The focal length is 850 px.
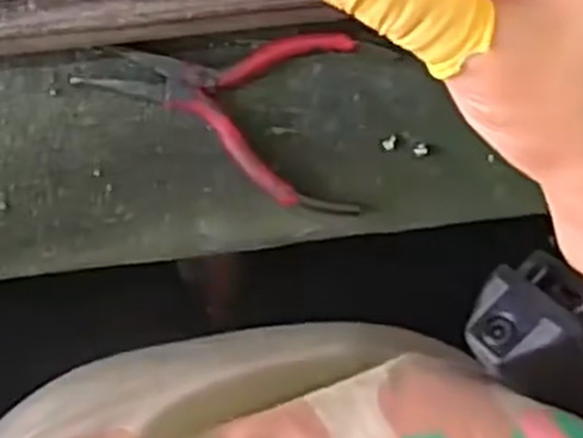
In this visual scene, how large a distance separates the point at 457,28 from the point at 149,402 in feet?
0.599

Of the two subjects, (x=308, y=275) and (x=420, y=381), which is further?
(x=308, y=275)

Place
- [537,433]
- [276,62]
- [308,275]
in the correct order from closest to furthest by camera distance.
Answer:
[537,433]
[276,62]
[308,275]

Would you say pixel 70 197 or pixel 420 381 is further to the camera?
pixel 70 197

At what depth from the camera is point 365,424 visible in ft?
0.927

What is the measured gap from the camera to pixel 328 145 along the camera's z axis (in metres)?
0.346

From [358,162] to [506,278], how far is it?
0.281 ft

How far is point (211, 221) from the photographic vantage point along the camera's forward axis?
0.343 meters

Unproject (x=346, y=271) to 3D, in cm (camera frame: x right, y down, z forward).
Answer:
(3.3, 3.0, 54.6)

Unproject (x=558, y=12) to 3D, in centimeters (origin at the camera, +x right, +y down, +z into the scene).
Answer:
(6.2, -4.8, 19.8)

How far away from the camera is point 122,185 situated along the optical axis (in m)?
0.342

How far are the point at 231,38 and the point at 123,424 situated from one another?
15.2 centimetres

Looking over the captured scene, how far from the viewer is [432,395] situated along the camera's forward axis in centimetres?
29.1

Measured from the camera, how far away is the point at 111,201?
0.341 meters

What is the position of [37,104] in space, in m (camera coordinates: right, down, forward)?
(-0.103, -0.047, 0.335)

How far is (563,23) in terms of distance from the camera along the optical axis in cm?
19.9

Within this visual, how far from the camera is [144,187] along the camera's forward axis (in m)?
0.342

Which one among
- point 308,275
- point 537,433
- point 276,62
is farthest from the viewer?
point 308,275

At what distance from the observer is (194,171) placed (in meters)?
0.342

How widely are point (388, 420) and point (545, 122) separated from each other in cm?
11.5

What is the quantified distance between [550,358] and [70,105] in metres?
0.198

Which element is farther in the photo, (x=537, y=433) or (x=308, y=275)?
(x=308, y=275)

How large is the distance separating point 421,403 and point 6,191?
17.7 cm
